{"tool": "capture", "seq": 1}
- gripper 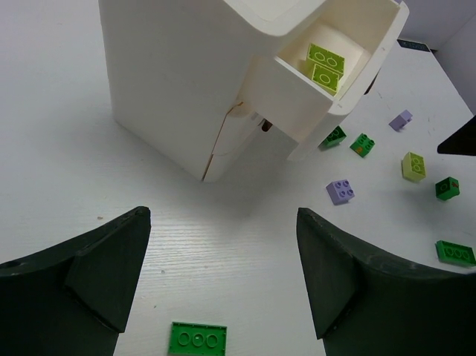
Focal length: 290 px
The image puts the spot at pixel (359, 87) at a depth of 261 millimeters.
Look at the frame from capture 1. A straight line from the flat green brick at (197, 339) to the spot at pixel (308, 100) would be 282 millimeters long.
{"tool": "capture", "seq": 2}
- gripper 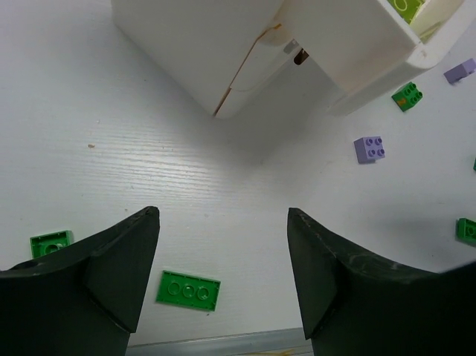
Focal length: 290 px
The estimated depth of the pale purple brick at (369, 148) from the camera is 405 millimeters.
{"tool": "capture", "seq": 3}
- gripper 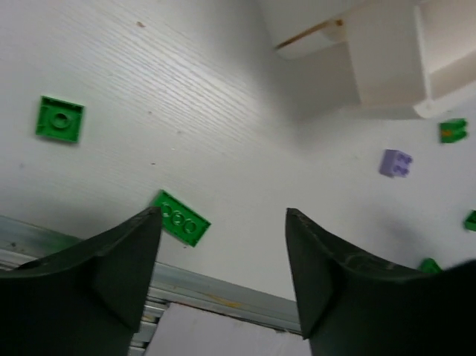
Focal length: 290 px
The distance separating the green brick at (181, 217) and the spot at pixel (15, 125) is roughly 167 millimeters.
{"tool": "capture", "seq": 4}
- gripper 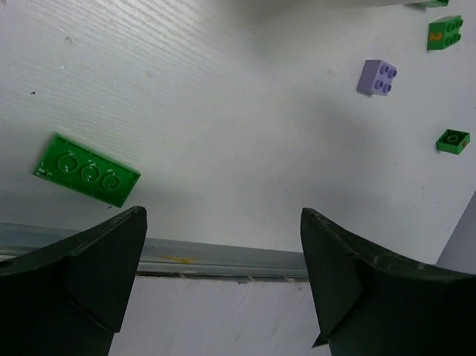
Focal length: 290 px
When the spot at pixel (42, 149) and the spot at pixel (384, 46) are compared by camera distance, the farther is the spot at pixel (384, 46).
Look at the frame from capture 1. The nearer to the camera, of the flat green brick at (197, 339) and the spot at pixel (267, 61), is the spot at pixel (267, 61).
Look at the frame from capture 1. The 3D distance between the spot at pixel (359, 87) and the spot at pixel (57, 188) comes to 370 millimeters.
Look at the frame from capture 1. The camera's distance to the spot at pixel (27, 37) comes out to 472 millimeters.
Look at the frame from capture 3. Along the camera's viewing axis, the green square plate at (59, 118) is 239 millimeters out.
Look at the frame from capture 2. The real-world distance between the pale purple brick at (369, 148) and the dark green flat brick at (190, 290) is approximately 302 millimeters.
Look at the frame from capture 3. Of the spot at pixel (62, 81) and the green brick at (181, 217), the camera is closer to the spot at pixel (62, 81).
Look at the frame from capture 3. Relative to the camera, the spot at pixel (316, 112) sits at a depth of 355 millimeters.
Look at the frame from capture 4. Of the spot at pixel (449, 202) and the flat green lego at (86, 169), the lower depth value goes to the flat green lego at (86, 169).
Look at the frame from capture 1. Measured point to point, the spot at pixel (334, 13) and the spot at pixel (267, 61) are 238 millimeters apart.
